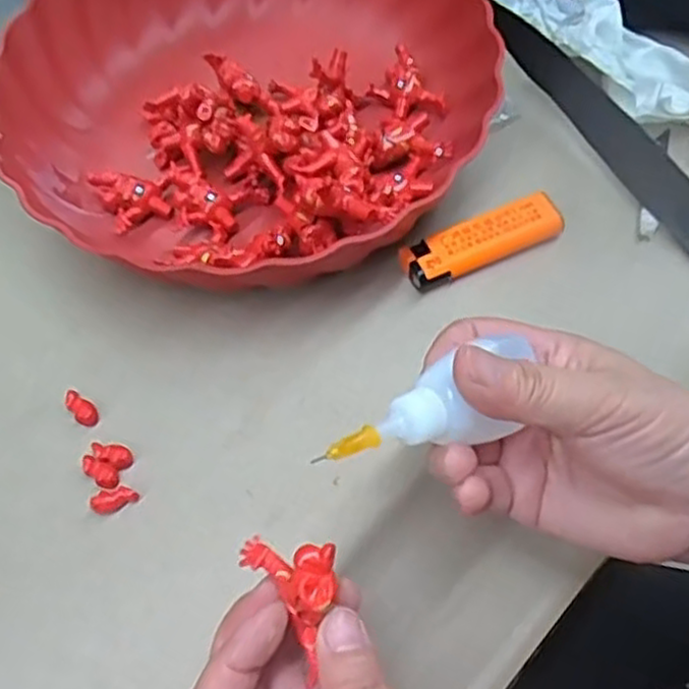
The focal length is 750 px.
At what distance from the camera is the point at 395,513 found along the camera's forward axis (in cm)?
30.7

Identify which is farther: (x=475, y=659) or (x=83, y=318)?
(x=83, y=318)

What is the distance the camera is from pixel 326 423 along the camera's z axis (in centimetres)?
33.1

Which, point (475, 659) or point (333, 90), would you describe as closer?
point (475, 659)

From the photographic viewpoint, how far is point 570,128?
41.6cm

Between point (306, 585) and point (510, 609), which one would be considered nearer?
point (306, 585)

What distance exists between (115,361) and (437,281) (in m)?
0.154

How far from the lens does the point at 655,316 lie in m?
0.364

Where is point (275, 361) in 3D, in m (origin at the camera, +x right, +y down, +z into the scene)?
(-0.031, 0.009, 0.352)

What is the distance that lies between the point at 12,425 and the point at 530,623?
236 mm

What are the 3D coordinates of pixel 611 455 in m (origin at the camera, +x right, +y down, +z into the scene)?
(0.087, 0.036, 0.238)

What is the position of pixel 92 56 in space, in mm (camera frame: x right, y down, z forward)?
(-140, -159, 451)

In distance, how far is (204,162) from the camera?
0.409 metres

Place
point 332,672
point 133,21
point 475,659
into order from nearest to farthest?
point 332,672 → point 475,659 → point 133,21

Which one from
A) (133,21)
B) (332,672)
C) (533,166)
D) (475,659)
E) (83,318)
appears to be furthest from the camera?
(133,21)

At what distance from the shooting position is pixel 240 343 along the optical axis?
0.359m

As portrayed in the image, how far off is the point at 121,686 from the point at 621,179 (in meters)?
0.333

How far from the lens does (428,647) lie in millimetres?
282

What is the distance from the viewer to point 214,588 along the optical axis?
29.0 centimetres

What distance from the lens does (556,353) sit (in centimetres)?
27.3

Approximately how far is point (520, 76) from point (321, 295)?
0.582 feet

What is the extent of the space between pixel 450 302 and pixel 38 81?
251mm

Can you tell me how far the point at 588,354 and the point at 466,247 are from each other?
4.41 inches
